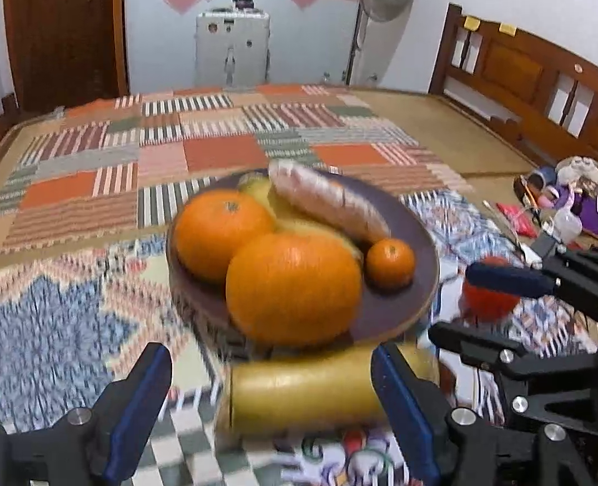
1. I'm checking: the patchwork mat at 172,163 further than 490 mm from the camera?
Yes
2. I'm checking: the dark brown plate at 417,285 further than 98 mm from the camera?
Yes
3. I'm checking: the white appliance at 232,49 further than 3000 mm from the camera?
No
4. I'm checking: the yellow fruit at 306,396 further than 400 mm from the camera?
No
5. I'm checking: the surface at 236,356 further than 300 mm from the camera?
No
